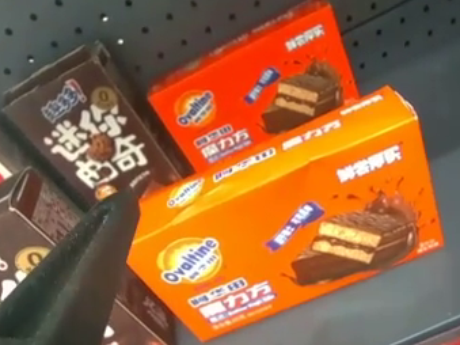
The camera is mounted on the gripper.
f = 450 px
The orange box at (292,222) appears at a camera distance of 24.9 centimeters.
